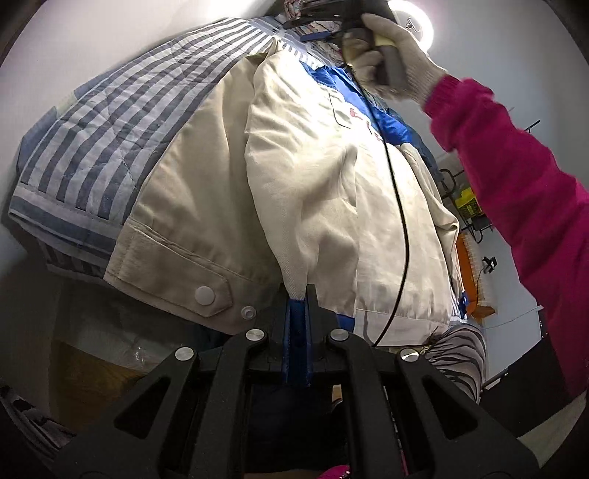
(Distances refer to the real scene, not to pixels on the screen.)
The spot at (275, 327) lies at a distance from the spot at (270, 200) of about 87 millimeters.
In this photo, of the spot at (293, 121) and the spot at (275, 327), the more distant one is the spot at (293, 121).
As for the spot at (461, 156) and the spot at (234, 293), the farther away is the spot at (461, 156).
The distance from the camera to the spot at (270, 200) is 149 millimeters.
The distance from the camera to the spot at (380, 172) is 427 millimeters.
